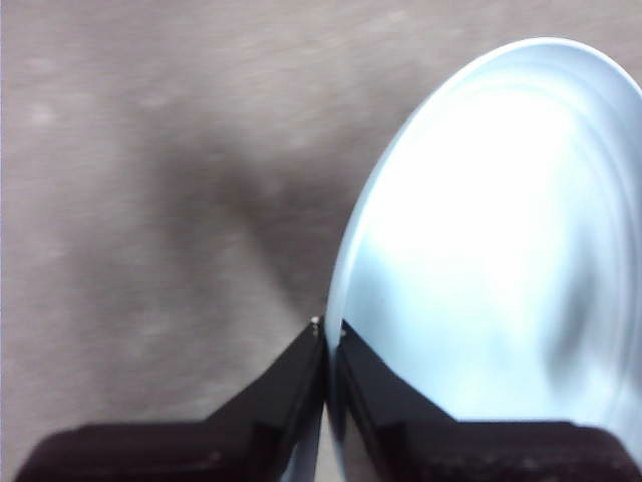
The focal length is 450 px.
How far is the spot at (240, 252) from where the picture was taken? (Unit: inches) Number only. 10.9
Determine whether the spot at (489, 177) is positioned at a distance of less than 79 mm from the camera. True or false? False
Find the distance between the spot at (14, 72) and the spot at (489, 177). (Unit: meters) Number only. 0.304
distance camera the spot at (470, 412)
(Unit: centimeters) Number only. 16.9
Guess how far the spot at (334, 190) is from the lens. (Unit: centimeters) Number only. 29.4
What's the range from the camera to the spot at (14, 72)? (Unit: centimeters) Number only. 29.5
